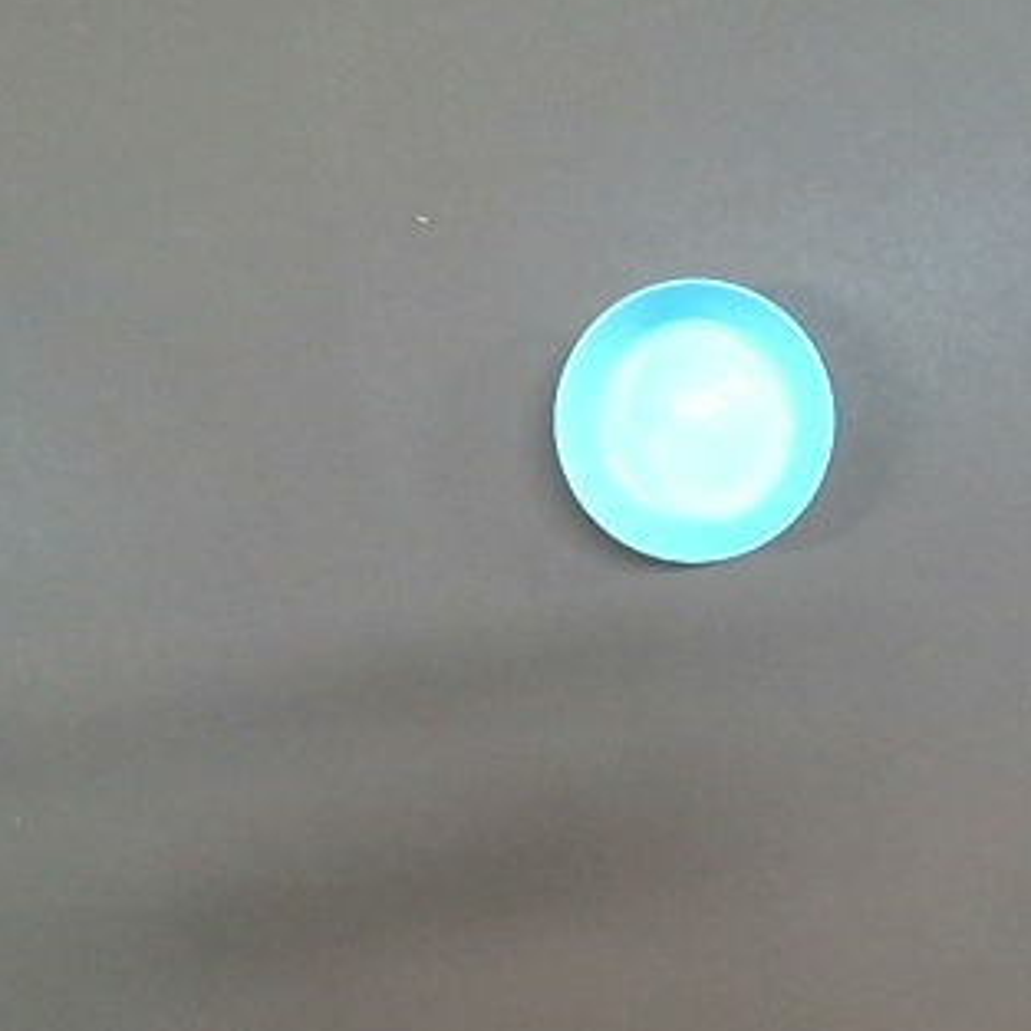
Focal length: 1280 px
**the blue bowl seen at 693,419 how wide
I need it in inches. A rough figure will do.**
5 inches

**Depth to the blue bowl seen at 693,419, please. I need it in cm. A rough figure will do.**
58 centimeters

